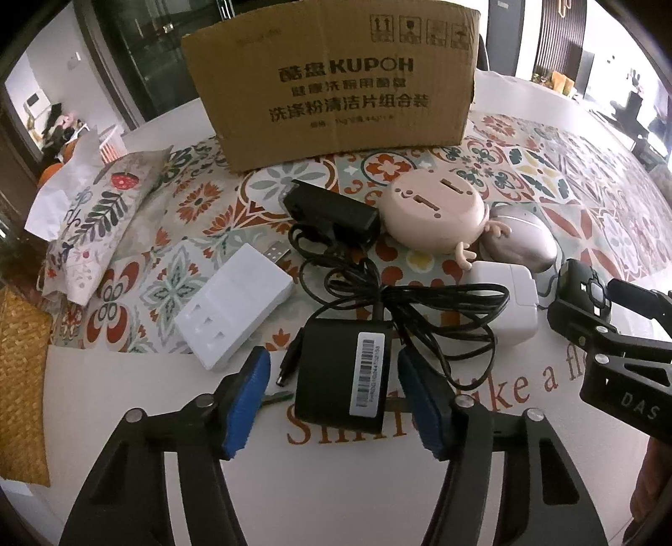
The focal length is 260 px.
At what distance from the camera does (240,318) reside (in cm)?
14.2

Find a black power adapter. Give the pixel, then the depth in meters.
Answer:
[343, 373], 0.108 meters

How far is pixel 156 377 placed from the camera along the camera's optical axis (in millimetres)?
146

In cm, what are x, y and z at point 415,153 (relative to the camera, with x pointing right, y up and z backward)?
(7.9, 12.7, -21.6)

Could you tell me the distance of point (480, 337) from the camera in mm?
118

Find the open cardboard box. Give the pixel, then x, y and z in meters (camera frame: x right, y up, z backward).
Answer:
(332, 83), at (0.000, 0.154, -0.153)

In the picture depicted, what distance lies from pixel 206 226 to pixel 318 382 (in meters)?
0.167

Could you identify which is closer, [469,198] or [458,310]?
[458,310]

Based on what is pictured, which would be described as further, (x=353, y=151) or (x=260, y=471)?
(x=353, y=151)

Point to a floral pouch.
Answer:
[97, 214]

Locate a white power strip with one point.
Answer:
[236,306]

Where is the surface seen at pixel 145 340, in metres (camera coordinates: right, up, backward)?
(-0.146, -0.043, -0.160)

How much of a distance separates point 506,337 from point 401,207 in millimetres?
95

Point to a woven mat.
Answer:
(22, 386)

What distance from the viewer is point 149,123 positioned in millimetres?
433

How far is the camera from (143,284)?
184mm

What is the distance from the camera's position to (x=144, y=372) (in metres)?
0.148

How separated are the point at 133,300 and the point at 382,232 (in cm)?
21.7

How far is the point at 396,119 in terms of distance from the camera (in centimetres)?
18.6

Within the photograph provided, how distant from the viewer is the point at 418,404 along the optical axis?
8.4 centimetres

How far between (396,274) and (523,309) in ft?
0.269

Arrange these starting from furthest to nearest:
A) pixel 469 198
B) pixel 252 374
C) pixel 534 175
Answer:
pixel 534 175 > pixel 469 198 > pixel 252 374
